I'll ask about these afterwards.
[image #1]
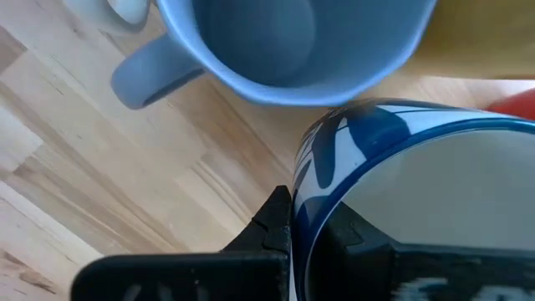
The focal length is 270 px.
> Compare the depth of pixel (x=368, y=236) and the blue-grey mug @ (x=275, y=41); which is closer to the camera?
Pixel (x=368, y=236).
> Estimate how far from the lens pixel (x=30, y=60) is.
191mm.
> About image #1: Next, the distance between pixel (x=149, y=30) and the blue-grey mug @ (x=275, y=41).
99mm.
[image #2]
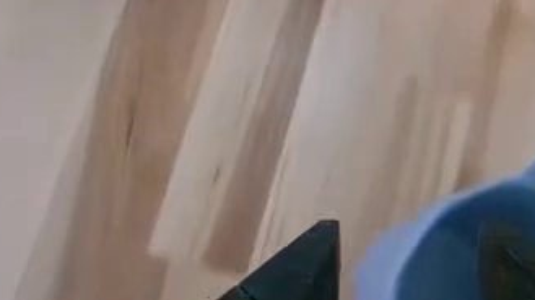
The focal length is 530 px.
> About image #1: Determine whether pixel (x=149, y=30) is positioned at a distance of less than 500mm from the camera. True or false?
True.
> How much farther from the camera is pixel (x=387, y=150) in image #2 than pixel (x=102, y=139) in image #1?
45mm.
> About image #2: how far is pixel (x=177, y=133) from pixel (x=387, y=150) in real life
98mm.
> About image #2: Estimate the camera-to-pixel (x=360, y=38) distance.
262mm.
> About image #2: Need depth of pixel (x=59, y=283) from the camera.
237mm.
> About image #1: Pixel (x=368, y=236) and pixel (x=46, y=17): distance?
246mm.
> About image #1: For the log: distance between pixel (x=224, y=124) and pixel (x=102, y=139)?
95mm.
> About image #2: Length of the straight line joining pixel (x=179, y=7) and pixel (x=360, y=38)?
87mm.
